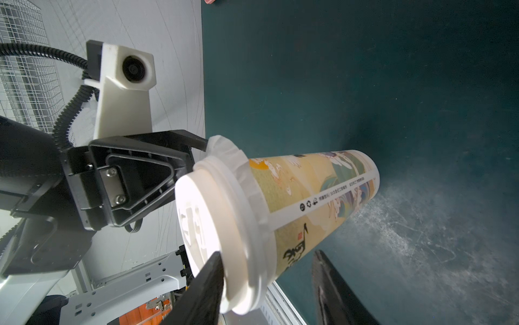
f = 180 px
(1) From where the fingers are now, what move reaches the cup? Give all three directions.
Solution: Left: 0.2cm; up: 2.5cm; forward: 1.1cm
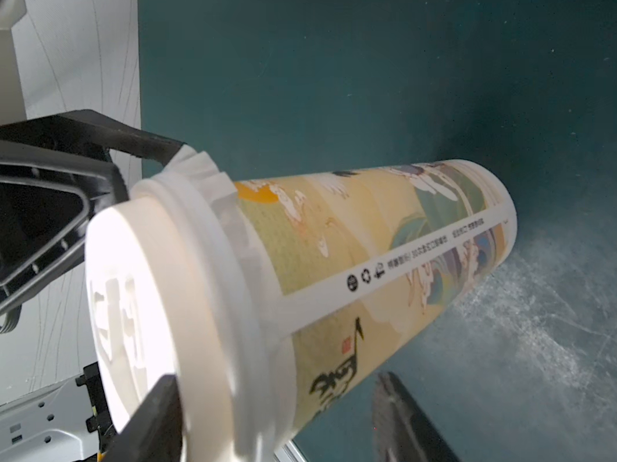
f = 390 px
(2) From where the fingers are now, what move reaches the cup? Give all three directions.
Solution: Left: 0.1cm; up: 2.5cm; forward: 1.0cm
